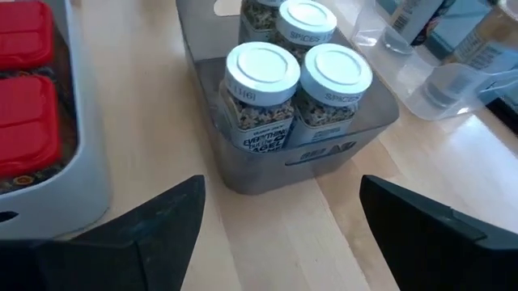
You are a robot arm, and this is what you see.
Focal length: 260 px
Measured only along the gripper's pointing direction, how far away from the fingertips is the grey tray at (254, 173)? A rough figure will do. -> 8 cm along the approach axis.
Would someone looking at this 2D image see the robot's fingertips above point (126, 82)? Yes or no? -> No.
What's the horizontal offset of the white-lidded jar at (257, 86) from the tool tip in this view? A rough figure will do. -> That's 1 cm left.
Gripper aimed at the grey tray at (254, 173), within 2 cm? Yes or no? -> No
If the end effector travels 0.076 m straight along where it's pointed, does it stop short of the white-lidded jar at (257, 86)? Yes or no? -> No
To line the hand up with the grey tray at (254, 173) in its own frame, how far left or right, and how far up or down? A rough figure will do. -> Move 1 cm left and 3 cm down.
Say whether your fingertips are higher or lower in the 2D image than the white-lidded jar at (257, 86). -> In the 2D image, the fingertips appear lower than the white-lidded jar at (257, 86).
